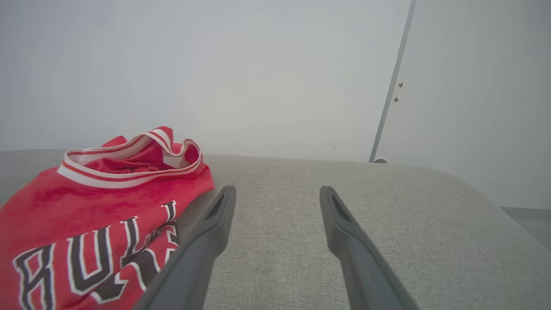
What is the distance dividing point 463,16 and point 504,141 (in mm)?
388

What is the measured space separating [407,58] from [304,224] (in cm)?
51.3

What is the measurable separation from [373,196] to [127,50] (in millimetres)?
614

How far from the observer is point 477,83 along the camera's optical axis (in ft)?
1.712

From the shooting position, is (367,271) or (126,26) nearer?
(367,271)

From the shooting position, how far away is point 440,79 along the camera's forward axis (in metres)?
0.525

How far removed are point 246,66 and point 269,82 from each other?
0.065 meters

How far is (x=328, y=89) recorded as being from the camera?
511 millimetres

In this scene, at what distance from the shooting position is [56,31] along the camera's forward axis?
0.468m

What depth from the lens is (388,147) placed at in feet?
2.054

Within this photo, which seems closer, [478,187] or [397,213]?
[397,213]

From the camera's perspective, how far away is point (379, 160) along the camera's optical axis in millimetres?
650

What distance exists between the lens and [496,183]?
661 millimetres

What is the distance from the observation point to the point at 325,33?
0.453 m

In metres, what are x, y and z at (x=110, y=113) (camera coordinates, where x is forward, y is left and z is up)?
(0.568, 0.453, 0.159)

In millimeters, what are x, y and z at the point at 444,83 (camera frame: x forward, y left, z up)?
(530, -433, 226)

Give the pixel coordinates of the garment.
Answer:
(98,215)
